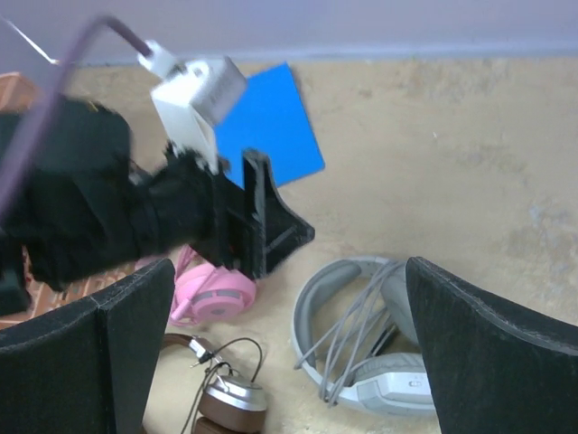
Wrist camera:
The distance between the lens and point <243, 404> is 43.5 centimeters.
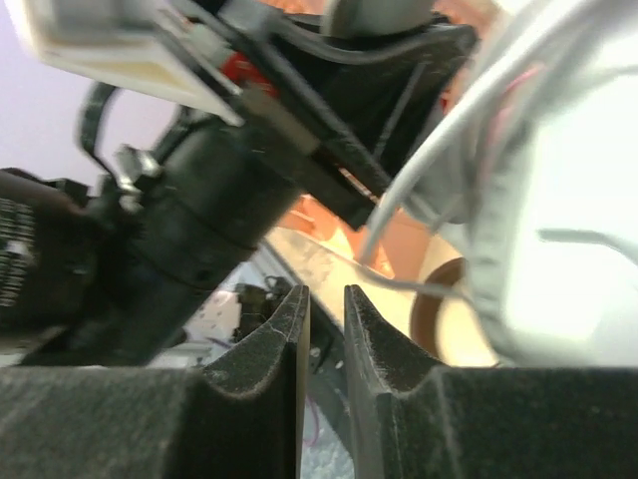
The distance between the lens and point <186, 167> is 15.6 centimeters.
